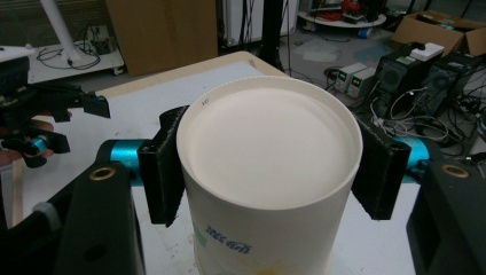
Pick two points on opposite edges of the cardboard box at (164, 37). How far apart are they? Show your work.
Physical size ~ 74.5 cm
Edge pixels: (117, 37), (217, 37)
Size in pixels = 217 - 117 = 100 px
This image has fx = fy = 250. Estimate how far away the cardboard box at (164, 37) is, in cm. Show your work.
Distance = focal length * physical size / size in pixels = 250 * 74.5 / 100 = 186.2 cm
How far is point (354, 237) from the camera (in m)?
0.307
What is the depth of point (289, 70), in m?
2.033
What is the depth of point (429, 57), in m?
1.360
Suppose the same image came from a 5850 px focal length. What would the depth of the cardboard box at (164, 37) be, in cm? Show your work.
Distance = focal length * physical size / size in pixels = 5850 * 74.5 / 100 = 4358.2 cm
